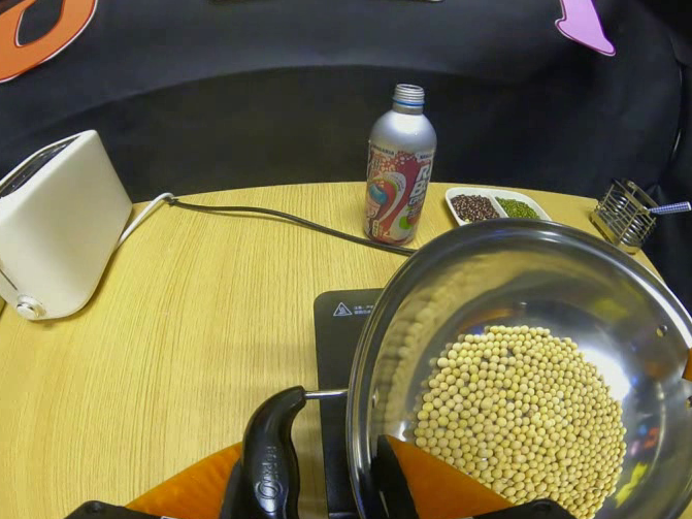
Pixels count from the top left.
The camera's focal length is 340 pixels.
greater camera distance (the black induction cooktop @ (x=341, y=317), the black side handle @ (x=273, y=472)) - the black induction cooktop
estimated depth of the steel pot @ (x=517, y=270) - 193 mm
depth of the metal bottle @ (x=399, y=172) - 285 mm
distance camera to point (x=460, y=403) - 171 mm
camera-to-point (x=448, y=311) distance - 188 mm
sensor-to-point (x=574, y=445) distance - 142 mm
